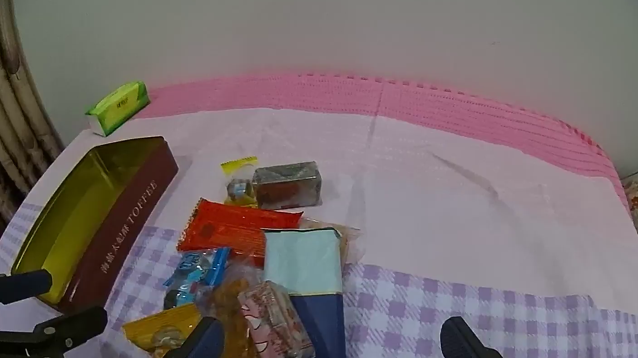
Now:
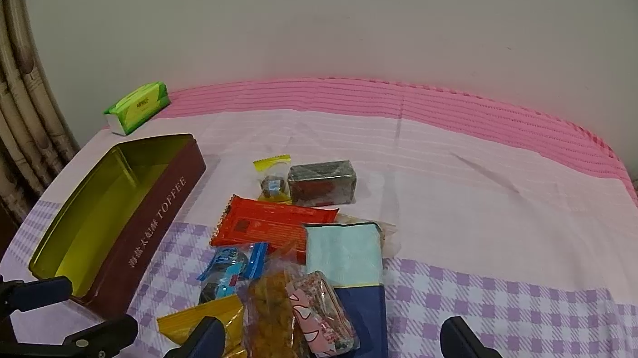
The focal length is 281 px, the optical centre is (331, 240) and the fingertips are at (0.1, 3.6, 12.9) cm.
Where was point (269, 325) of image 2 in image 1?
[227, 332]
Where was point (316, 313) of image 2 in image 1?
[266, 324]
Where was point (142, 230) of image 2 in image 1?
[114, 235]
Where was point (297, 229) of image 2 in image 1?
[259, 234]
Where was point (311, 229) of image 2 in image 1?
[269, 234]
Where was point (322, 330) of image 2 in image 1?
[271, 341]
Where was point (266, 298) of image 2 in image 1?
[225, 305]
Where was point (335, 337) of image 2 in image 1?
[284, 348]
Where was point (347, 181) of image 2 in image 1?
[311, 184]
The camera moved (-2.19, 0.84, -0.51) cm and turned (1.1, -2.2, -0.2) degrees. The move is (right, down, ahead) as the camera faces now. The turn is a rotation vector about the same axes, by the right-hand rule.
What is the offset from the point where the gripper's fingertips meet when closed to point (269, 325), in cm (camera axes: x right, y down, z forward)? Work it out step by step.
Same point in image 1: (227, 332)
Lens distortion: too large to triangulate
Estimated depth ≈ 17.7 cm
Right of the camera ≈ -4.1 cm
Down from the camera ≈ 5.6 cm
From the fingertips = (right, down, depth) - fingertips = (-4.1, 5.6, 17.7) - (0.1, 3.6, 12.9) = (-4.2, 2.0, 4.8) cm
Between the fingers? no
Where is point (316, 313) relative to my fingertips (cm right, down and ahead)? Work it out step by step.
Same point in image 1: (266, 324)
Lens distortion: too large to triangulate
Estimated depth ≈ 15.1 cm
Right of the camera = (x - centre x) * depth / focal length = (316 - 331) * 15.1 / 281 = -0.8 cm
Down from the camera = (y - centre y) * depth / focal length = (313 - 240) * 15.1 / 281 = 3.9 cm
From the fingertips = (right, down, depth) - fingertips = (-0.8, 3.9, 15.1) - (0.1, 3.6, 12.9) = (-0.9, 0.3, 2.2) cm
Between the fingers? no
